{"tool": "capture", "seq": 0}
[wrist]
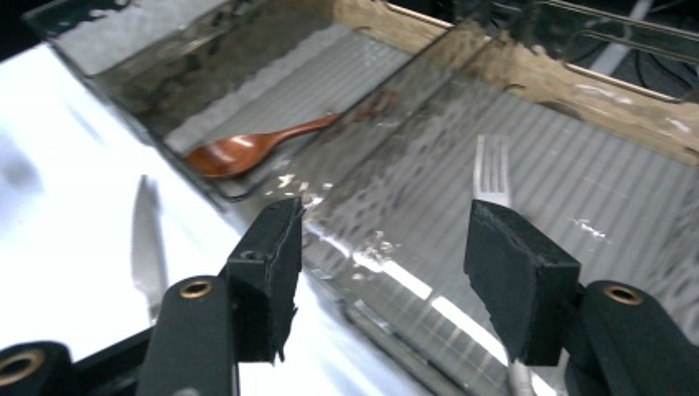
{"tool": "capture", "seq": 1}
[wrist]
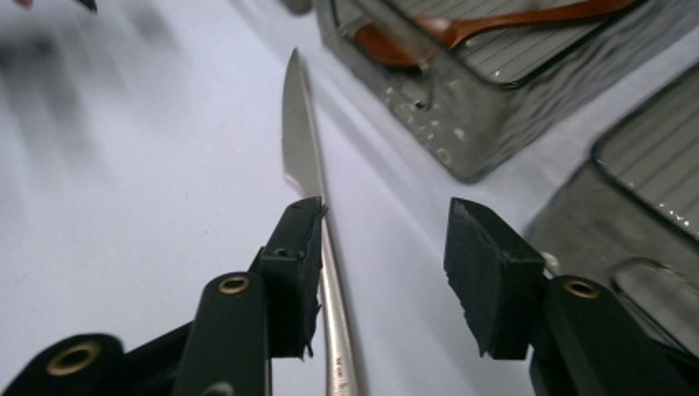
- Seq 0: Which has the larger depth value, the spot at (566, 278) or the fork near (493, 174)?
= fork near (493, 174)
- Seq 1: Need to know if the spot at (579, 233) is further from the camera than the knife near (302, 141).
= No
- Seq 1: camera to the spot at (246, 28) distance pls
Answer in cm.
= 26.9
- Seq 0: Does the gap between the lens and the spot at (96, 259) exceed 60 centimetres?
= No
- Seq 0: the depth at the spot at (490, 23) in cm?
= 28.7
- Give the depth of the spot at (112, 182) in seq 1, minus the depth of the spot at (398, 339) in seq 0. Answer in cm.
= 8.1
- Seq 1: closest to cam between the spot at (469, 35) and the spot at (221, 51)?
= spot at (469, 35)
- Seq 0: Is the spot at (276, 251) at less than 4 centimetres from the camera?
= No
